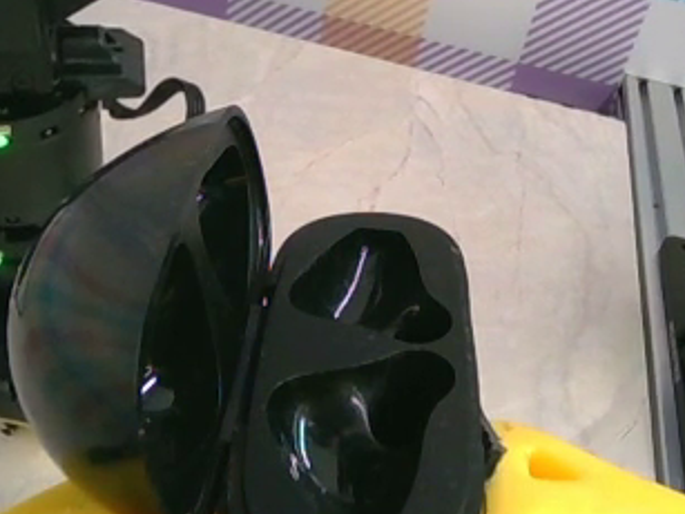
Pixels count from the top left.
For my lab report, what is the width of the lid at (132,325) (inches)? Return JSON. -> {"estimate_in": 0.9}
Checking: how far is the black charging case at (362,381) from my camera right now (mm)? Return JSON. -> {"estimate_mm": 79}
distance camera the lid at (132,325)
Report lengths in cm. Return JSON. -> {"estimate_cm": 6.8}
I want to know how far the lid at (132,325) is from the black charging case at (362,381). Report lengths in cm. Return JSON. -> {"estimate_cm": 2.2}
